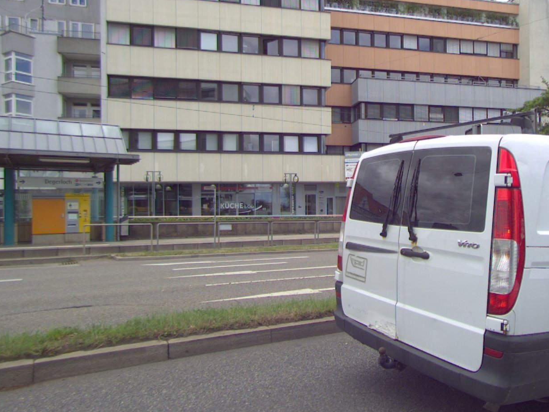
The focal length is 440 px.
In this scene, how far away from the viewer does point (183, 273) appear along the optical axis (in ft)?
31.5

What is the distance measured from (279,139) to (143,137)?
10368mm

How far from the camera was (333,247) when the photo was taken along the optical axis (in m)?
3.27

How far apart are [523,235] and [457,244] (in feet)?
1.24

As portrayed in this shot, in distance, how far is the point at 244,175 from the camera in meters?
35.5

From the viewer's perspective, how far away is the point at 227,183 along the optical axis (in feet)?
124

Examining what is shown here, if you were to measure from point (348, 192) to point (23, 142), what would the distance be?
1910 cm

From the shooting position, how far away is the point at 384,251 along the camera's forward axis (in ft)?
8.97

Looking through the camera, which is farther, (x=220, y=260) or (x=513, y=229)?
(x=220, y=260)

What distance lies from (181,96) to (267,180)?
9379 mm

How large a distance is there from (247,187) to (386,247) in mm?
44106

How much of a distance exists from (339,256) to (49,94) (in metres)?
36.7

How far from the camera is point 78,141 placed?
20.4 meters

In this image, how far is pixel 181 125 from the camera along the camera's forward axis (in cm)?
3492

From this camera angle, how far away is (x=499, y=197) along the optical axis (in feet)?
7.28

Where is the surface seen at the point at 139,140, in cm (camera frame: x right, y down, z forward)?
(-1013, -479, 3517)

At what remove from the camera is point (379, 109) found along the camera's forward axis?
1651 inches

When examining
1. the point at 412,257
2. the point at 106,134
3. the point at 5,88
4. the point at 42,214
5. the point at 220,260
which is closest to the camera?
the point at 412,257

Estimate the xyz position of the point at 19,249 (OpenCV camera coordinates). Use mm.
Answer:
(-8641, 1426, 16393)

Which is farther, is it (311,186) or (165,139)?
(311,186)

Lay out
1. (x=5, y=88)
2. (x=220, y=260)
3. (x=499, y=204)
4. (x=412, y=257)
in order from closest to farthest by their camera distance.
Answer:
(x=499, y=204) → (x=412, y=257) → (x=220, y=260) → (x=5, y=88)

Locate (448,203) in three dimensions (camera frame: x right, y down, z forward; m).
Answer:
(0.94, -0.01, 2.29)

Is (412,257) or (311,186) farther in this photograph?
(311,186)
